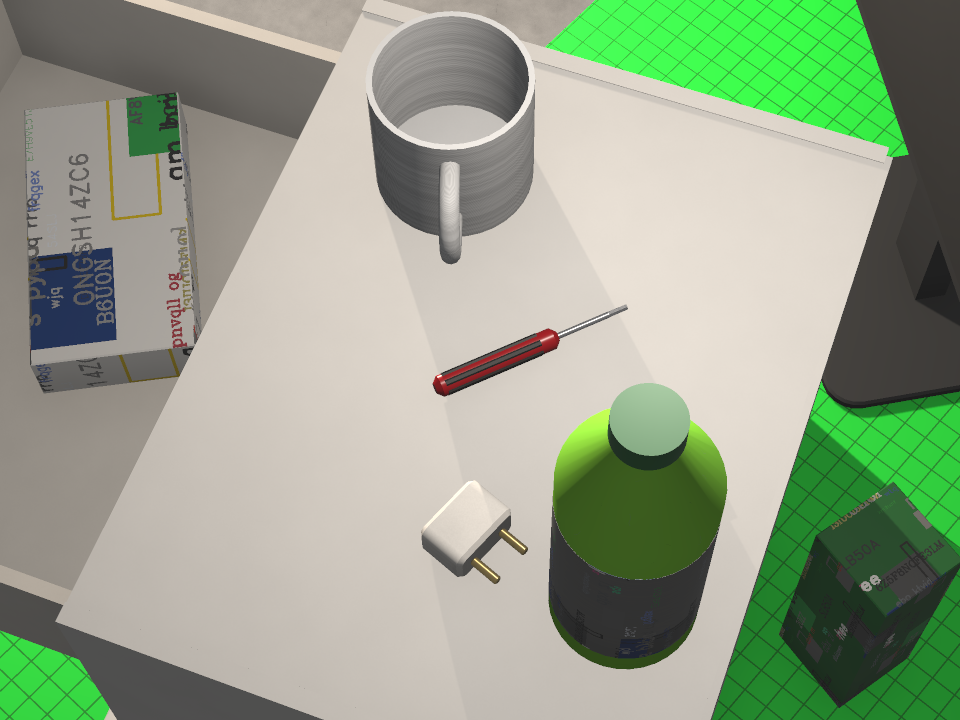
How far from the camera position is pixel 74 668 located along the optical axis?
1390mm

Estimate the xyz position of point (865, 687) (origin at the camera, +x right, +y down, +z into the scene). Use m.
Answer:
(0.281, 0.238, 1.368)

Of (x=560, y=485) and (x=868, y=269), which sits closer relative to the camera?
(x=560, y=485)

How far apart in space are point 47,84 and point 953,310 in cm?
74.8

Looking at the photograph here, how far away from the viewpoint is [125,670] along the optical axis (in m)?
0.890

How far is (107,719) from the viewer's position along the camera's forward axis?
1.243 meters

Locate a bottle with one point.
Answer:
(633,528)

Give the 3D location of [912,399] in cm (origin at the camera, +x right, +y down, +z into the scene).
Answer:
(34.1, 3.1, 148.0)

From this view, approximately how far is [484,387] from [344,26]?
1.921 meters

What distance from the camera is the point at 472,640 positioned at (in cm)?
85.2

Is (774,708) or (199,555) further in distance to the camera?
(774,708)

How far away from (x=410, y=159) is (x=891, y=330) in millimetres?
707

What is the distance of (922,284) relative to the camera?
58.71 inches

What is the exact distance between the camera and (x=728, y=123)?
981 millimetres

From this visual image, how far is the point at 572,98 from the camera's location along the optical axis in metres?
0.990

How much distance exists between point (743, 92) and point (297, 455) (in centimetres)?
83.9

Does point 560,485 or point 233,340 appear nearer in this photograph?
point 560,485

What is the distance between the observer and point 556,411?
35.61 inches
